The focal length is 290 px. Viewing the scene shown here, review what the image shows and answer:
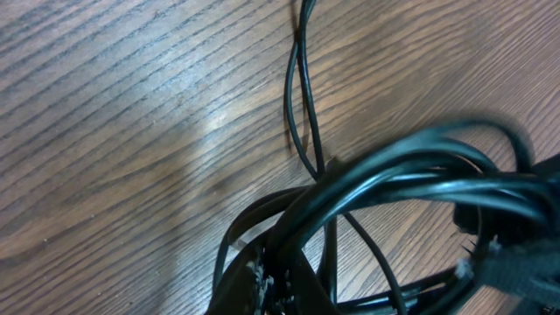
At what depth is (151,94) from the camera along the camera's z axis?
16.3 cm

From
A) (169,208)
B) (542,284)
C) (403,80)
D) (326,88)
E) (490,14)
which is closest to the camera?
(542,284)

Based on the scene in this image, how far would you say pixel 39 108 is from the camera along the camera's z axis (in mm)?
144

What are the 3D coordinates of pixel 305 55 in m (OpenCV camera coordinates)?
(0.017, -0.070, 0.195)

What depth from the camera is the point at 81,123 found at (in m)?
0.151

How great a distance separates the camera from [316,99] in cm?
20.3

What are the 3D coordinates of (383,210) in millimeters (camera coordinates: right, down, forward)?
(86, 44, 239)

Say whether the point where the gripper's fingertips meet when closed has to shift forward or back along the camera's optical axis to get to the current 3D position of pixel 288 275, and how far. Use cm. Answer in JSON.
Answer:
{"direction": "back", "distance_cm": 2.5}

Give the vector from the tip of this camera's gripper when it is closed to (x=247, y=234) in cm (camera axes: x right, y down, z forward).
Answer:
(-2.2, 1.8, 9.5)

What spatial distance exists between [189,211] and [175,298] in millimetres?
57

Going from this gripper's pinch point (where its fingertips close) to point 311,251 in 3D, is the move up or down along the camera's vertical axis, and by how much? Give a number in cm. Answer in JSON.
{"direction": "down", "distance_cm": 3.7}

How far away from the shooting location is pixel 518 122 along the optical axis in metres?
0.297

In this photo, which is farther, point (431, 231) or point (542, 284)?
point (431, 231)

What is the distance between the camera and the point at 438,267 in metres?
0.272

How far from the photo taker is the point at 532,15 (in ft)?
0.939

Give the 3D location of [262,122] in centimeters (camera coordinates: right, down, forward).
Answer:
(-1.2, -2.4, 19.0)

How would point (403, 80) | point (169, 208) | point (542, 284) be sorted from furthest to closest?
point (403, 80) > point (169, 208) > point (542, 284)

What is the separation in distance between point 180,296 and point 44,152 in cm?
11.4

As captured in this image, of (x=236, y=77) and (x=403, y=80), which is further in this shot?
(x=403, y=80)

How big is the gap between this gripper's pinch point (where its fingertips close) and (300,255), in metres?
0.016

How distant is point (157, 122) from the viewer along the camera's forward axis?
0.166 meters

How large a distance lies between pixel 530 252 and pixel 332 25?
175 mm

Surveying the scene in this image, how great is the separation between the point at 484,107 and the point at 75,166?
336mm

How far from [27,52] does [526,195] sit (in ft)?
0.705

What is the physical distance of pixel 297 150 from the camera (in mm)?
202

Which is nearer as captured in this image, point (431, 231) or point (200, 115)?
point (200, 115)

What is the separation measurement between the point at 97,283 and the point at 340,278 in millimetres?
170
